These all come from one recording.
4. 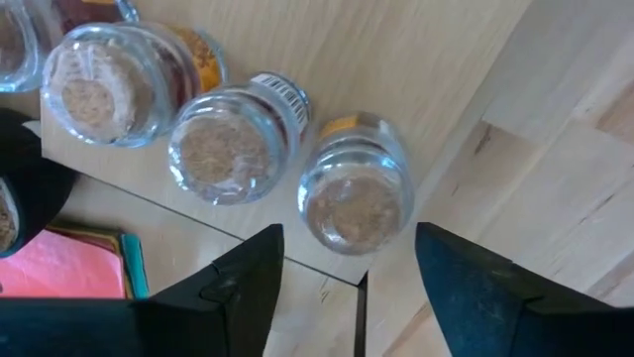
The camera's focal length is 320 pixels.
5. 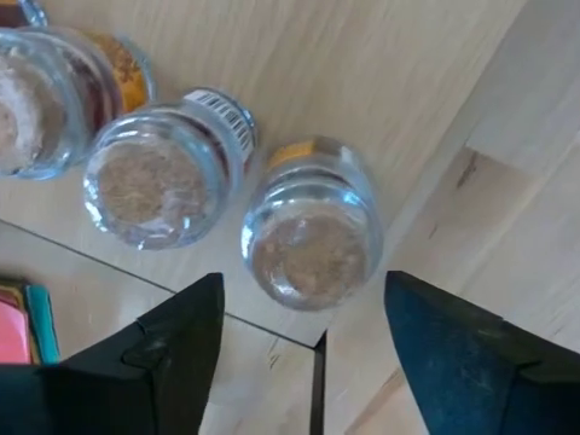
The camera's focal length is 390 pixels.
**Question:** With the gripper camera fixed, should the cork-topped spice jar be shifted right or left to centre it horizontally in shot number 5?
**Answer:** Right.

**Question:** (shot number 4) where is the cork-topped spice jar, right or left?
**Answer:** Left.

